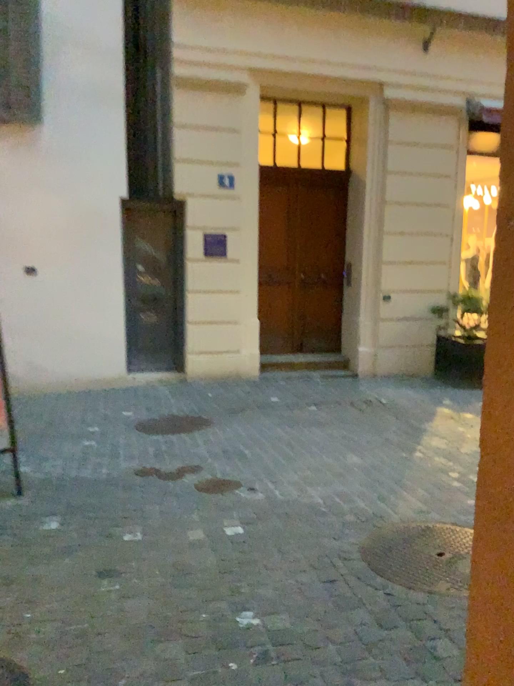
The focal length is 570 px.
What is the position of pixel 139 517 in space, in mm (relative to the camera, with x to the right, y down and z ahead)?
(-623, 968, 3027)

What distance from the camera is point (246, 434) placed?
4.61 metres

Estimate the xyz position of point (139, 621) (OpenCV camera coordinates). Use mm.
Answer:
(-429, 1050, 2084)

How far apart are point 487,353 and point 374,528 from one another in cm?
214

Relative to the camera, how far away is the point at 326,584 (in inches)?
91.7

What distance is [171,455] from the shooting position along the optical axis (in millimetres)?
4098

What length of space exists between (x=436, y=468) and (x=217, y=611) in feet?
6.77

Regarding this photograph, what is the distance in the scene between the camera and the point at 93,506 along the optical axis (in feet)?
10.5

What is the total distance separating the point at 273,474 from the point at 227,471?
31 centimetres

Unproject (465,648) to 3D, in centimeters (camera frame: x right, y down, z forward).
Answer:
(37, 55, 100)

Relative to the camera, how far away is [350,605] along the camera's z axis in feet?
7.12

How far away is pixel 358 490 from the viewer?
11.0 feet

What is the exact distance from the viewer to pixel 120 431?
4766 millimetres

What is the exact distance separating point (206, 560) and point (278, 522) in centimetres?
52

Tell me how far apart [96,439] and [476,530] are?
3972mm

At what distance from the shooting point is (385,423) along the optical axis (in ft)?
16.2

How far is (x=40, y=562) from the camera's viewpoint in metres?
2.55
